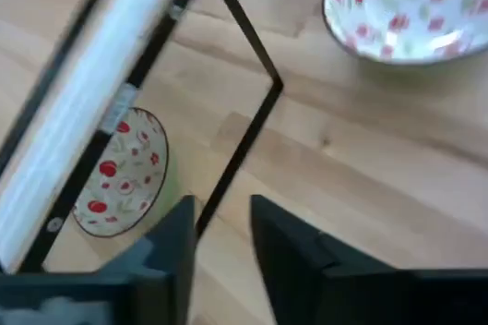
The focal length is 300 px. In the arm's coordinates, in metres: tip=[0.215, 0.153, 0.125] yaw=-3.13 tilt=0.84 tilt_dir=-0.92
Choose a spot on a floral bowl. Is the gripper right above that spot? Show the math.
Floral bowl: at (398, 29)
Spot straight below the gripper: (322, 231)
Gap right in the picture ≈ 0.072 m
Gap up in the picture ≈ 0.146 m
Picture right, in the arm's axes = (cos(yaw), sin(yaw)) = (cos(-3.13), sin(-3.13)) = (-1.000, -0.012)
Picture up, in the arm's axes = (-sin(yaw), cos(yaw)) = (0.012, -1.000)
Move = gap right × picture right + gap up × picture up = 0.072 × (-1.000, -0.012) + 0.146 × (0.012, -1.000) = (-0.070, -0.147) m
New position = tip + move = (0.215, 0.153) + (-0.070, -0.147) = (0.145, 0.006) m
Distance to move = √((-0.070)² + (-0.147)²) = 0.163 m
Lined up (within 0.02 m)? 0.163 ≥ 0.02, so no
